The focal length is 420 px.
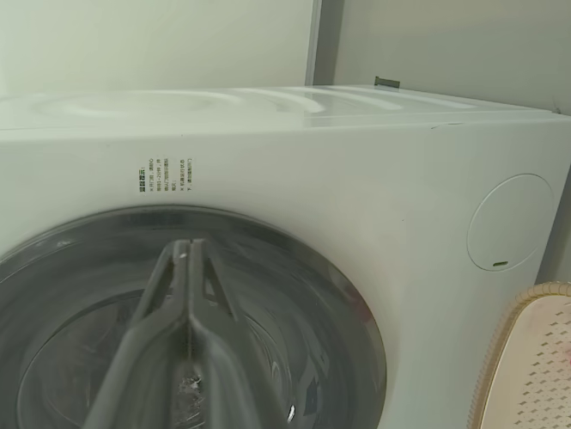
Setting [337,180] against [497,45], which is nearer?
[337,180]

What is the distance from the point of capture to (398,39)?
82.3 cm

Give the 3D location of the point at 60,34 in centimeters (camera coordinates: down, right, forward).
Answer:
(-36.1, -44.5, 79.8)

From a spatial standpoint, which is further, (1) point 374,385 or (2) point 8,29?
(2) point 8,29

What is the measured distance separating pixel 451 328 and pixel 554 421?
0.444 ft

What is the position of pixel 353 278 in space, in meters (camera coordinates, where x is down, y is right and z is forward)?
(0.067, 0.069, 0.459)

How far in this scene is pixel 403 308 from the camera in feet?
1.611

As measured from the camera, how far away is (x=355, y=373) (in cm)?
47.2

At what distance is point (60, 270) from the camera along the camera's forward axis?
0.355m

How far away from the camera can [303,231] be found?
0.426 metres

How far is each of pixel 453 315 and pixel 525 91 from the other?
291mm

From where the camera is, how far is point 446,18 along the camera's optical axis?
70.8cm

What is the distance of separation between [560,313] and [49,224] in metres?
0.470

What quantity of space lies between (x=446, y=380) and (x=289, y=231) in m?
0.294

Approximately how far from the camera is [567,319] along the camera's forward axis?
42.7cm

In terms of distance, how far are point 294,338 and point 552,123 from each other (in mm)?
341

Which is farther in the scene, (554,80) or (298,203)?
(554,80)

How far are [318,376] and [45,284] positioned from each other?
0.303 metres

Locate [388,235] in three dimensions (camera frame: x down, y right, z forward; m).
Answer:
(0.022, 0.102, 0.457)

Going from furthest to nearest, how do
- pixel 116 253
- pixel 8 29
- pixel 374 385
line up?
pixel 8 29, pixel 374 385, pixel 116 253

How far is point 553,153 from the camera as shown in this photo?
491mm

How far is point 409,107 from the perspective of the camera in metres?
0.555

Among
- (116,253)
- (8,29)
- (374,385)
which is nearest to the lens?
(116,253)
